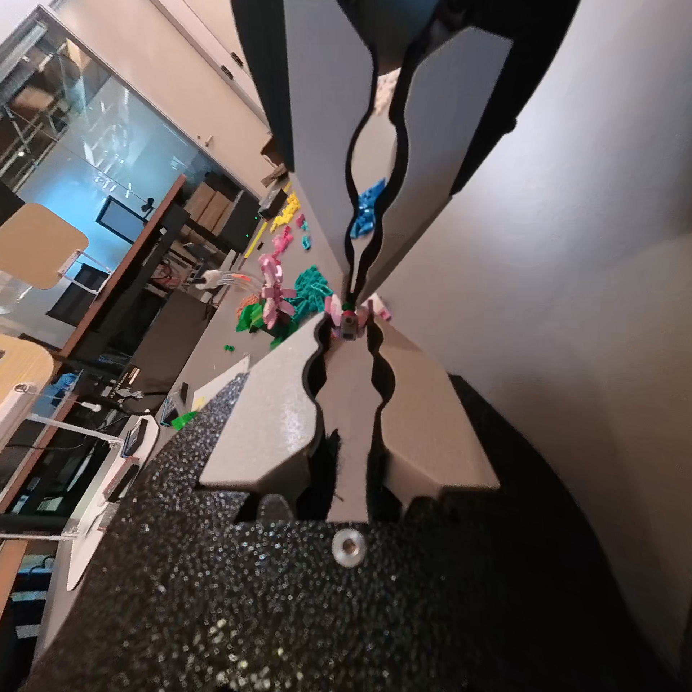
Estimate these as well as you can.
Of the two, the finished pink flower at x=272, y=290 and the grey table at x=209, y=337, which is closest to the camera?
1) the grey table
2) the finished pink flower
2
Let me know the depth of the point at x=551, y=165.
1) 17.0 cm
2) 9.3 cm
3) 5.1 cm
1
So how far away from us is the single hex screw at x=349, y=547 in this picture?
1) 23.2 cm
2) 5.2 cm
3) 2.5 cm
4) 11.0 cm
2
